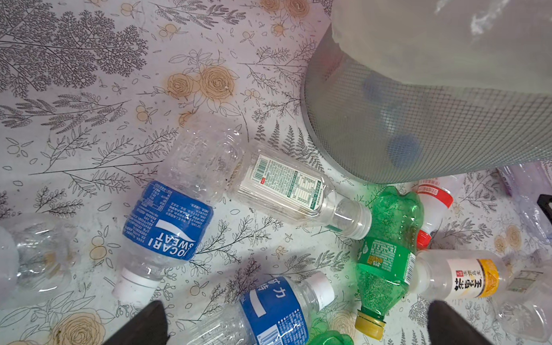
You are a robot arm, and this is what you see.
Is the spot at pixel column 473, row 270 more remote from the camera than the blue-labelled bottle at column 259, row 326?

Yes

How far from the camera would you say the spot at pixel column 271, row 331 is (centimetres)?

23.8 cm

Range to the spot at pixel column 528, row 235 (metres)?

0.449 m

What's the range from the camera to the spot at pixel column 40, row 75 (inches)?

11.0 in

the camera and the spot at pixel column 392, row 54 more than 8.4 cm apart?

Yes

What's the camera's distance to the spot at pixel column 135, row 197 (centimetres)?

28.5 cm

